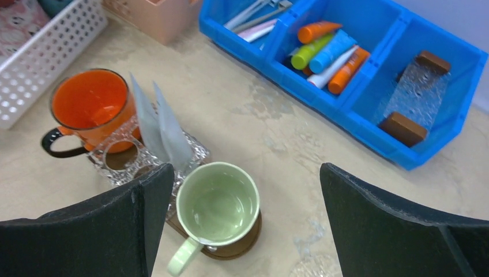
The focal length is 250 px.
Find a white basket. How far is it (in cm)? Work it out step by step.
Location: (33, 68)
Endpoints: (27, 42), (60, 74)
Size in the image = √((60 - 27)² + (74 - 42)²) = 46 px
Real size ≈ 7.5 cm
Depth = focal length × real size / size in the image = 250 × 7.5 / 46 = 40.8 cm
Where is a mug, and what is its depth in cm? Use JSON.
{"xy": [92, 100], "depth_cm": 34.9}
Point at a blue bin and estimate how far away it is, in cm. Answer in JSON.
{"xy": [391, 32], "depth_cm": 42.2}
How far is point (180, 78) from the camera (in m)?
0.46
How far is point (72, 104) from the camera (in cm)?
32.2
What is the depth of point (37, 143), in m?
0.38
